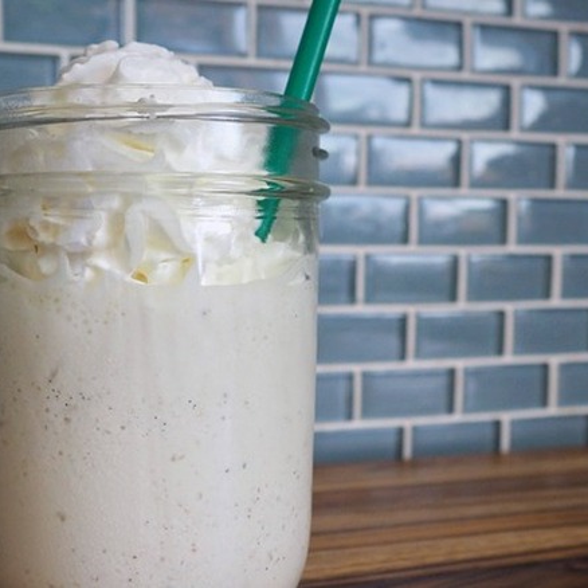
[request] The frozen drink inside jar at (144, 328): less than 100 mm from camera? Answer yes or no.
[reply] no
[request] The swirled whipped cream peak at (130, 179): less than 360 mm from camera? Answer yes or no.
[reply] yes
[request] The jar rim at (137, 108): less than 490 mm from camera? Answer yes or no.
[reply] yes
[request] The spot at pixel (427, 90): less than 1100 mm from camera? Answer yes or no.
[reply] yes
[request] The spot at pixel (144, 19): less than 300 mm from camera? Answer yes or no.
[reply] no
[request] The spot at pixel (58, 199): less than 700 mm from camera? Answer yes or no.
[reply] yes
